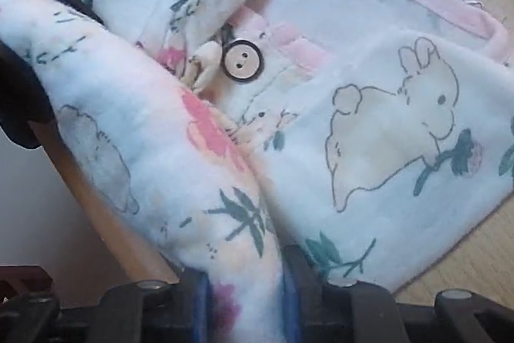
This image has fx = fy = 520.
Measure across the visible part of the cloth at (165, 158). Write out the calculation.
Real size ≈ 4.4 cm
Endpoints: (104, 198), (219, 124)
Apparent size = sqrt((219 - 104)^2 + (198 - 124)^2) = 137 px
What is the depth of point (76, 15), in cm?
17.3
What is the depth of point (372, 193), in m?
0.172
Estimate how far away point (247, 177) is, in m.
0.153
